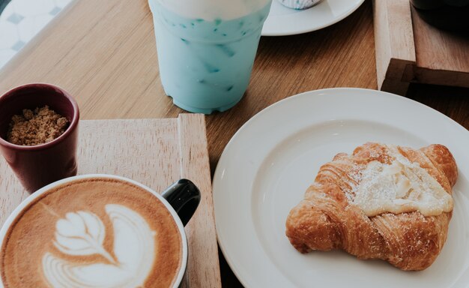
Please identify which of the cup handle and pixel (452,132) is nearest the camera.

cup handle

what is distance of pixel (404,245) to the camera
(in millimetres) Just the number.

598

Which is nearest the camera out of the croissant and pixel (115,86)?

croissant

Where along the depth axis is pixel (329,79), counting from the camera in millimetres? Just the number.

748

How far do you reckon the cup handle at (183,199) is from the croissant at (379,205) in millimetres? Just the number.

143

